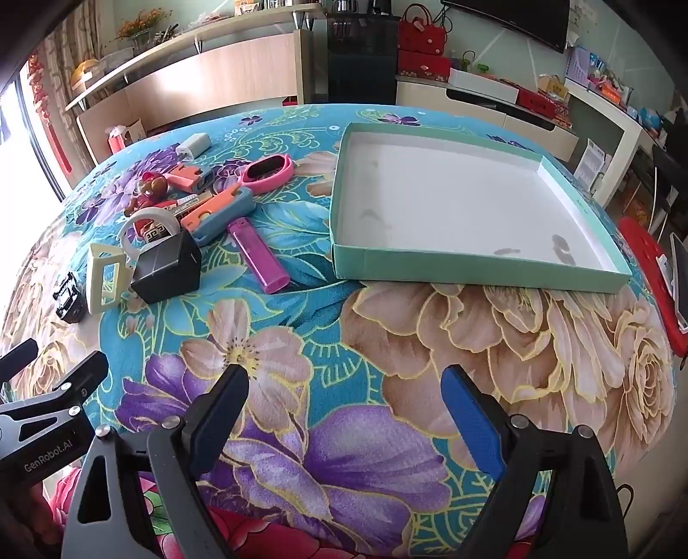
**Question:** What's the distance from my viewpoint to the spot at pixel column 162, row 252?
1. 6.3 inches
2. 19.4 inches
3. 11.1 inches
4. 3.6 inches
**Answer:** 1. 6.3 inches

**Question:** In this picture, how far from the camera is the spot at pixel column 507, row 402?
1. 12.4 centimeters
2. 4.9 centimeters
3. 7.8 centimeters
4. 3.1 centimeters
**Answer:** 1. 12.4 centimeters

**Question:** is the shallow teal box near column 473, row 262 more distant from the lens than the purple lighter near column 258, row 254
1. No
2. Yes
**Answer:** 1. No

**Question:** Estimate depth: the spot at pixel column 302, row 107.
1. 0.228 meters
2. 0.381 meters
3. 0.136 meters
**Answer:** 2. 0.381 meters

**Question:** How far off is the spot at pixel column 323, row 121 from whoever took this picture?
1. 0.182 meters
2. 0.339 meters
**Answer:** 2. 0.339 meters

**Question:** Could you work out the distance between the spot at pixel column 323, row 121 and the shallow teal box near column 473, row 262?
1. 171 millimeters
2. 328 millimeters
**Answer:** 2. 328 millimeters

